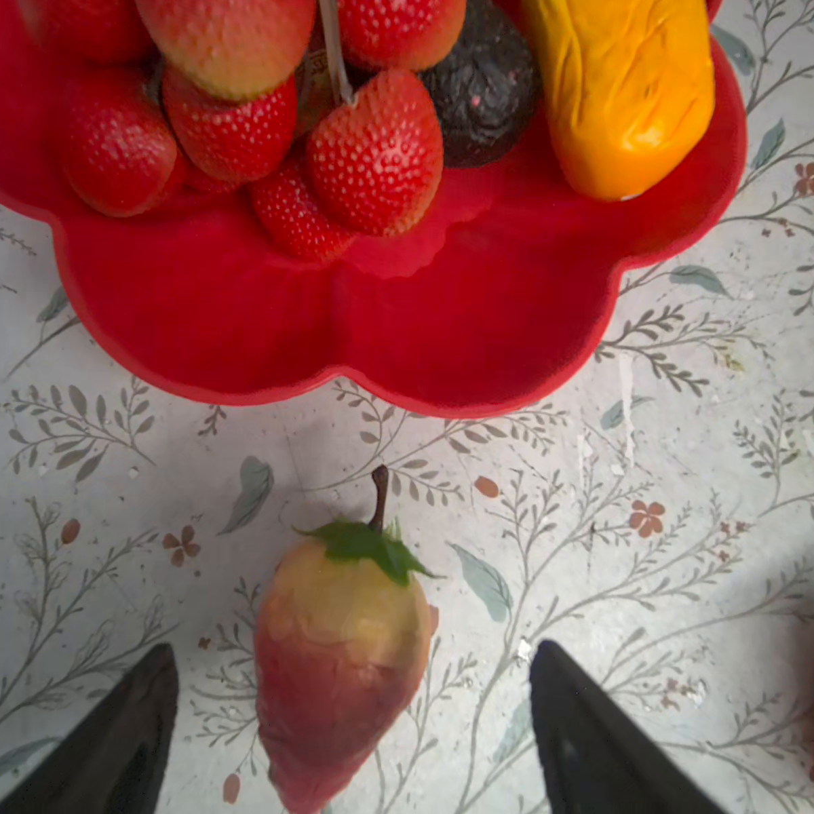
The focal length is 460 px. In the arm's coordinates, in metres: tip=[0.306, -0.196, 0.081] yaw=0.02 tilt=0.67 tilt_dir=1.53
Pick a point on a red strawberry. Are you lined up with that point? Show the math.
Red strawberry: at (342, 670)
Spot straight below the gripper: (345, 644)
Offset right in the picture ≈ 0.000 m
Offset up in the picture ≈ -0.005 m
Picture right, in the arm's axes = (cos(yaw), sin(yaw)) = (cos(0.02), sin(0.02)) = (1.000, 0.020)
Picture up, in the arm's axes = (-sin(yaw), cos(yaw)) = (-0.020, 1.000)
Move = offset right × picture right + offset up × picture up = 0.000 × (1.000, 0.020) + (-0.005) × (-0.020, 1.000) = (0.000, -0.005) m
New position = tip + move = (0.306, -0.196) + (0.000, -0.005) = (0.306, -0.201) m
Distance to move = √(0.000² + (-0.005)²) = 0.005 m
Lined up (within 0.02 m)? 0.005 < 0.02, so yes
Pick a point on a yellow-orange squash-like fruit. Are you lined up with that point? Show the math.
Yellow-orange squash-like fruit: at (624, 92)
Spot straight below the gripper: (345, 644)
Offset right in the picture ≈ 0.079 m
Offset up in the picture ≈ 0.137 m
Picture right, in the arm's axes = (cos(yaw), sin(yaw)) = (cos(0.02), sin(0.02)) = (1.000, 0.020)
Picture up, in the arm's axes = (-sin(yaw), cos(yaw)) = (-0.020, 1.000)
Move = offset right × picture right + offset up × picture up = 0.079 × (1.000, 0.020) + 0.137 × (-0.020, 1.000) = (0.076, 0.139) m
New position = tip + move = (0.306, -0.196) + (0.076, 0.139) = (0.382, -0.057) m
Distance to move = √(0.076² + 0.139²) = 0.158 m
Lined up (within 0.02 m)? 0.158 ≥ 0.02, so no
